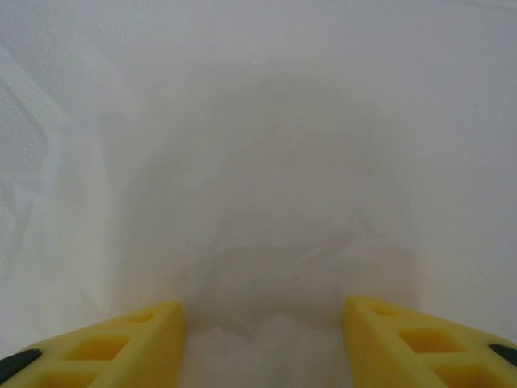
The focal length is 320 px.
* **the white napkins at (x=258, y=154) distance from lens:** 9.4 cm.
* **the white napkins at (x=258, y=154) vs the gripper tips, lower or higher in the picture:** Higher.
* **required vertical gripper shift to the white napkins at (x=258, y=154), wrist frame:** 4.3 cm up.
